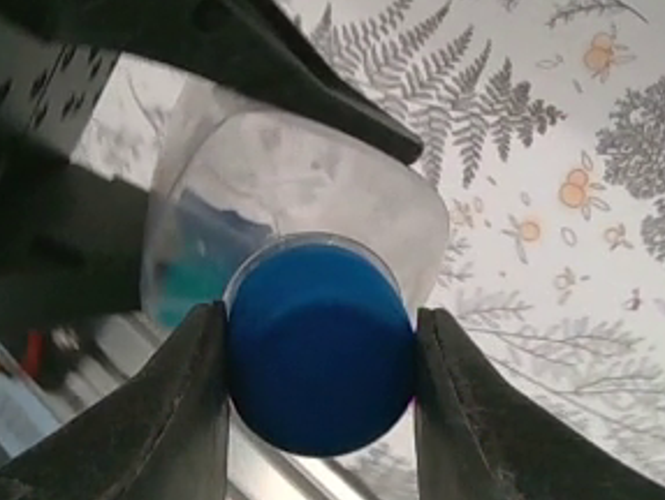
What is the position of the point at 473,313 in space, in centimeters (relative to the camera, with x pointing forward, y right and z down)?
(40.4, 6.2, 2.8)

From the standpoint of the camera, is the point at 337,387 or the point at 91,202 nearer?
the point at 337,387

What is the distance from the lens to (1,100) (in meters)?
0.177

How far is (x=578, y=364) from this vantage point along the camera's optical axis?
37.8 centimetres

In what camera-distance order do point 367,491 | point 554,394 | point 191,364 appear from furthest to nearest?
point 367,491
point 554,394
point 191,364

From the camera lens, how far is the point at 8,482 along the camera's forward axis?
3.00 inches

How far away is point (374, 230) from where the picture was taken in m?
0.170

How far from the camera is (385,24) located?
0.444 metres

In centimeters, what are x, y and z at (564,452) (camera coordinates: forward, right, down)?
(8.7, 2.2, 1.9)

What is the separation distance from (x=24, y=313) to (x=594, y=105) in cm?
27.6

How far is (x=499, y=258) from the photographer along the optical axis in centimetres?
40.1

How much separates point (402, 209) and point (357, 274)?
0.041 meters

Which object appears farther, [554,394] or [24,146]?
[554,394]

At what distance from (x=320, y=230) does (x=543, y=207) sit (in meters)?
0.248

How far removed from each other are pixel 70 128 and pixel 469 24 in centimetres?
24.4

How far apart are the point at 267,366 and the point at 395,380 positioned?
0.019m

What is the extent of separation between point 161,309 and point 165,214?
0.068ft

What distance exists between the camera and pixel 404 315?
137 mm

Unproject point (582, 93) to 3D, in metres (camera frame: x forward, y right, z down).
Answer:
(0.390, 0.108, -0.068)

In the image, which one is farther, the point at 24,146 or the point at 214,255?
the point at 24,146

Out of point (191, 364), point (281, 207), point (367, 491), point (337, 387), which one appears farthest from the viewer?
point (367, 491)

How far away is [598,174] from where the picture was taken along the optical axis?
0.383 metres

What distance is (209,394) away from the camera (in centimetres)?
11.7
